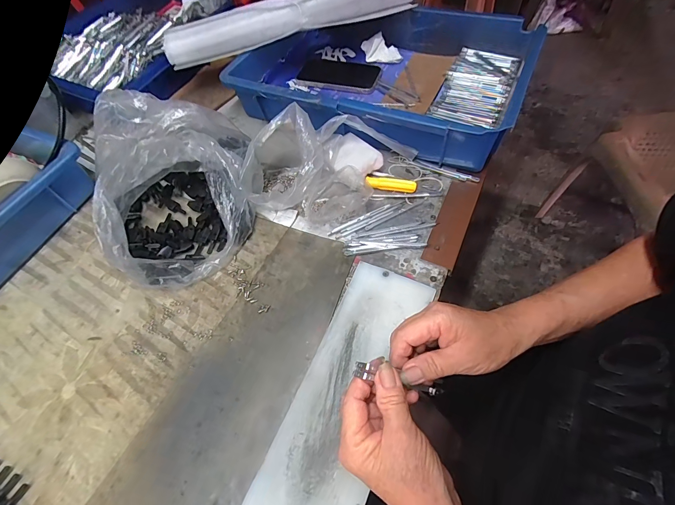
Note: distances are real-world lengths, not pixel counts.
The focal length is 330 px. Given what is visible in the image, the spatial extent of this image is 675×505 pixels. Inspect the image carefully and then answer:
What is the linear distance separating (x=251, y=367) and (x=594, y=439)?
11.30 inches

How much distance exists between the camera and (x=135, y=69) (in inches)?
20.39

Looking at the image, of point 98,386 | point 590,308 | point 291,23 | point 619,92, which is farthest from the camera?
point 619,92

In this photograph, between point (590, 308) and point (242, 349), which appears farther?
point (242, 349)

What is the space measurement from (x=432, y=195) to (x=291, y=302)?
23.1cm

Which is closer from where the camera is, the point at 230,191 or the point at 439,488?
the point at 439,488

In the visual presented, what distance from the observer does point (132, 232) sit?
0.438 metres

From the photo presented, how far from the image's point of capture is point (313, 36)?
629 millimetres

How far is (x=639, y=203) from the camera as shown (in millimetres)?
667

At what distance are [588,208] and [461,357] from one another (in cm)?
112.7

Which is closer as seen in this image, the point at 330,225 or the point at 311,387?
the point at 311,387

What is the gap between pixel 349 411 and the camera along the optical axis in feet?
0.802

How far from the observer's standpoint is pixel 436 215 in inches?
16.42

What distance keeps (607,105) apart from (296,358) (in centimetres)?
161.5

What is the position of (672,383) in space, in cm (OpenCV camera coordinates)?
(18.2, 7.1, 17.7)

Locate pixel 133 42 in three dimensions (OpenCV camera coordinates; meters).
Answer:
(-0.352, -0.363, 0.560)

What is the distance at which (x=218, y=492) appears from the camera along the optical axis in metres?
0.289

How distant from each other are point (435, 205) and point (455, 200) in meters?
0.029

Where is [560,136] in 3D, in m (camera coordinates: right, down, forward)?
(0.865, -0.450, 1.264)

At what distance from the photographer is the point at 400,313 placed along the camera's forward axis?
0.349 meters

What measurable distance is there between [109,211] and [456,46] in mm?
573

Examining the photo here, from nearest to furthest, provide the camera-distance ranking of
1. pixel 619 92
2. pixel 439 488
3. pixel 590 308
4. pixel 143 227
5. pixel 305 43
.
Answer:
1. pixel 439 488
2. pixel 590 308
3. pixel 143 227
4. pixel 305 43
5. pixel 619 92

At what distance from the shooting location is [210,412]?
32.3 centimetres
